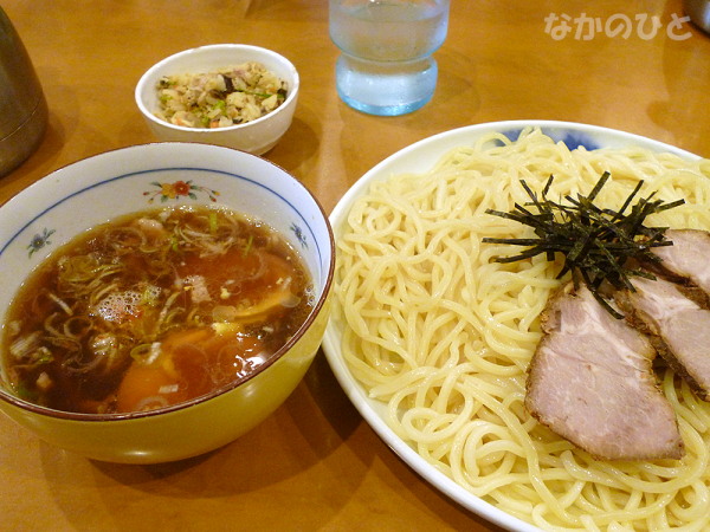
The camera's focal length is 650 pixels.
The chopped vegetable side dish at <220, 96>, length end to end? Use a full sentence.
The physical length of the chopped vegetable side dish at <220, 96> comes to roughly 7.4 cm.
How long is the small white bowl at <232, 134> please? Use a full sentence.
The estimated length of the small white bowl at <232, 134> is 9.0 cm.
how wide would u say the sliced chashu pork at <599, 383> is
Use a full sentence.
Edge to edge, the sliced chashu pork at <599, 383> spans 5.3 cm.
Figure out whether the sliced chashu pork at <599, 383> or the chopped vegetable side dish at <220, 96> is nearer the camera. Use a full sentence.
In this photo, of the chopped vegetable side dish at <220, 96> and the sliced chashu pork at <599, 383>, the one closer to the camera is the sliced chashu pork.
